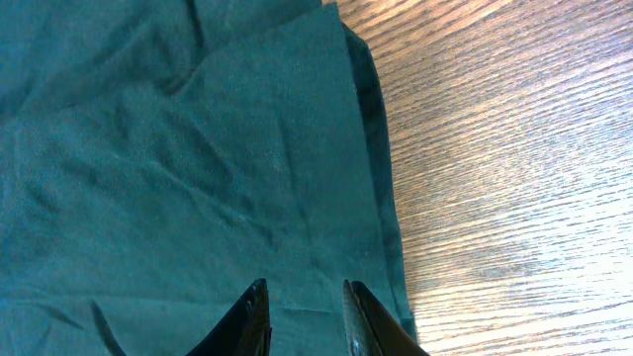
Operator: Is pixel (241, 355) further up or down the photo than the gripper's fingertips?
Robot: down
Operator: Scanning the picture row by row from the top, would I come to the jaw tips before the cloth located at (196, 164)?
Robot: no
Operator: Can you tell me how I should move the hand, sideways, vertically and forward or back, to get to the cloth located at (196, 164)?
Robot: 59 mm to the left, 11 mm up, 75 mm forward
